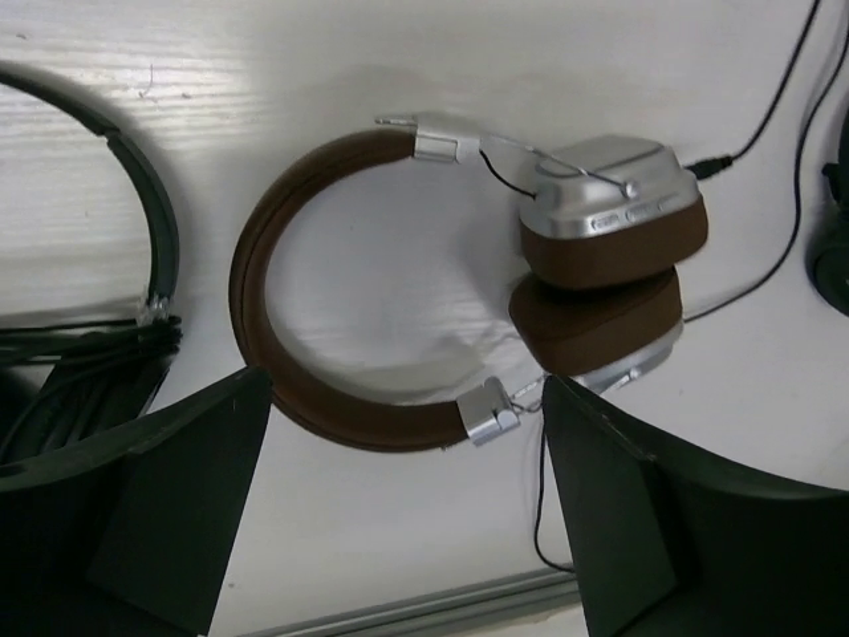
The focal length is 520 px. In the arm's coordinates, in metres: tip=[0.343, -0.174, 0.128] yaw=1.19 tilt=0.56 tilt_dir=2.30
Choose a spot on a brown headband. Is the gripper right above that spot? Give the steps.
Brown headband: pixel (352, 421)
Going straight down, the gripper lands at: (349, 273)
Gap right in the image ≈ -0.005 m
Gap up in the image ≈ -0.068 m
Image right, in the arm's axes = (cos(yaw), sin(yaw)) = (cos(1.19), sin(1.19)) = (0.372, 0.928)
Image up, in the arm's axes = (-sin(yaw), cos(yaw)) = (-0.928, 0.372)
Move = gap right × image right + gap up × image up = -0.005 × (0.372, 0.928) + (-0.068) × (-0.928, 0.372) = (0.061, -0.030) m
Target = tip + move = (0.343, -0.174) + (0.061, -0.030) = (0.404, -0.204) m
Length of the move = √(0.061² + (-0.030)²) = 0.068 m
Lined up (within 0.02 m)? 0.068 ≥ 0.02, so no
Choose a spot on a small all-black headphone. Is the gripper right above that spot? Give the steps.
Small all-black headphone: pixel (110, 364)
Going straight down, the gripper lands at: (349, 273)
Gap right in the image ≈ -0.096 m
Gap up in the image ≈ -0.015 m
Image right, in the arm's axes = (cos(yaw), sin(yaw)) = (cos(1.19), sin(1.19)) = (0.372, 0.928)
Image up, in the arm's axes = (-sin(yaw), cos(yaw)) = (-0.928, 0.372)
Move = gap right × image right + gap up × image up = -0.096 × (0.372, 0.928) + (-0.015) × (-0.928, 0.372) = (-0.022, -0.095) m
Target = tip + move = (0.343, -0.174) + (-0.022, -0.095) = (0.321, -0.269) m
Length of the move = √((-0.022)² + (-0.095)²) = 0.098 m
Lined up (within 0.02 m)? 0.098 ≥ 0.02, so no
